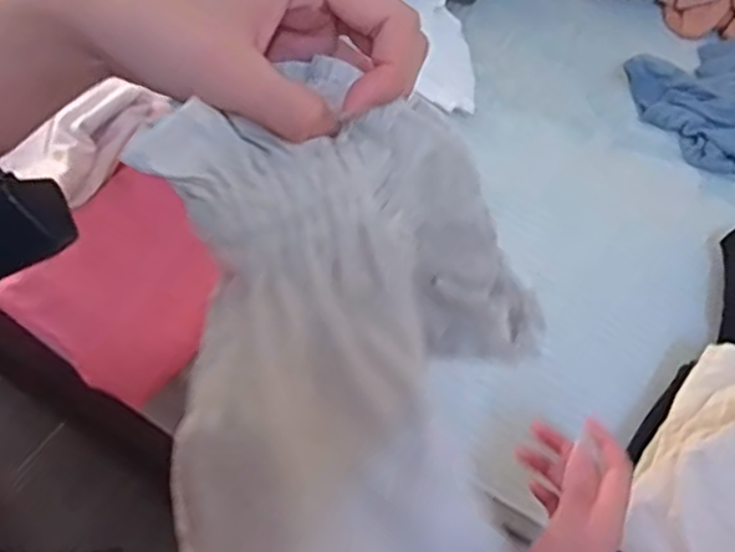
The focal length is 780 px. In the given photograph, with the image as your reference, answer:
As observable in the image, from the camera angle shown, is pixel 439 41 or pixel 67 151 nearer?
pixel 67 151

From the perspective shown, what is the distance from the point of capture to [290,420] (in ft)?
0.932

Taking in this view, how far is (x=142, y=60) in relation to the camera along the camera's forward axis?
26.1 centimetres

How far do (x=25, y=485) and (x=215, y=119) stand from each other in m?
1.051

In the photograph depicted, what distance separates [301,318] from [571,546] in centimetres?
23.9

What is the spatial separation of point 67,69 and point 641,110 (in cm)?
65.7

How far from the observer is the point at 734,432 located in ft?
1.610

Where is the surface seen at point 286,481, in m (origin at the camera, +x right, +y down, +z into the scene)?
(-0.028, 0.075, 0.293)

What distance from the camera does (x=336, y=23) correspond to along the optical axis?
0.937 feet

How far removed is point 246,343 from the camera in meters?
0.278

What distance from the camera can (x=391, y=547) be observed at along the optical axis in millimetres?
302

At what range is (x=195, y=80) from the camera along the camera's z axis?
0.259 meters

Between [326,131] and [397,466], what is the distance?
0.126 meters

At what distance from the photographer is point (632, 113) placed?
2.639 ft

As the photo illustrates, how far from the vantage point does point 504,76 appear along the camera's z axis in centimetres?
82.6

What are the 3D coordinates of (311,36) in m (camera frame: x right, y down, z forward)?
(-0.020, -0.089, 0.287)

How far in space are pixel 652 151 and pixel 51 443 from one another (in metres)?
0.929

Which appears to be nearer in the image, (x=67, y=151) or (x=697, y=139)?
(x=67, y=151)

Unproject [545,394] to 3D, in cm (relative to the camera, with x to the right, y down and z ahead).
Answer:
(14.8, 9.6, 63.2)

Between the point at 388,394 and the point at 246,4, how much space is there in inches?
5.63
